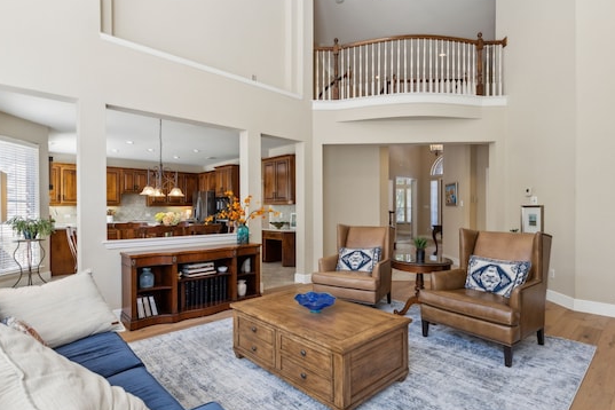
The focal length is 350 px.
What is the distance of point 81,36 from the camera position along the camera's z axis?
345cm

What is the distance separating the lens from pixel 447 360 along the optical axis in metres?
2.84

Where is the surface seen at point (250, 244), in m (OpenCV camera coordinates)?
(-0.74, 0.51, 4.52)

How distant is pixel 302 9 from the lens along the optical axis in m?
5.63

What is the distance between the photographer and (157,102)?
395 centimetres

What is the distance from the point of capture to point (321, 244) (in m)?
5.72

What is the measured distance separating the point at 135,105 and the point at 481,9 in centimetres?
662

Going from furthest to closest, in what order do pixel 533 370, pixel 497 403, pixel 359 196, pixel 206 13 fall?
1. pixel 359 196
2. pixel 206 13
3. pixel 533 370
4. pixel 497 403

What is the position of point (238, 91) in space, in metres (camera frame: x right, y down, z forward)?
(-0.93, -1.53, 4.72)

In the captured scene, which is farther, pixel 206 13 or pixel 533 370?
pixel 206 13

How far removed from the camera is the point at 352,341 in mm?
2084

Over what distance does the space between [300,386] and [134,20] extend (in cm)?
424

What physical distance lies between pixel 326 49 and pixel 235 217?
3.28 metres

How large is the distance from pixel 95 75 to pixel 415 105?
4141 millimetres

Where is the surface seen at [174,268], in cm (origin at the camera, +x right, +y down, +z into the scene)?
(-144, 69, 377)

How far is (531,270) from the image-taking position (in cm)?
313

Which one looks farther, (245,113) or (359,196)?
(359,196)

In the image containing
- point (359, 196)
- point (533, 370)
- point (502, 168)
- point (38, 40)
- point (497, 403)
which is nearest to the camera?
point (497, 403)

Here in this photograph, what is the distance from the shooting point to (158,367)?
269 centimetres

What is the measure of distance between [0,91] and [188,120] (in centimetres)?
180

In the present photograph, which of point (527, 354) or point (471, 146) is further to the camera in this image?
point (471, 146)

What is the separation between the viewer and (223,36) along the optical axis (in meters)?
4.82

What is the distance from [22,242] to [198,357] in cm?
357
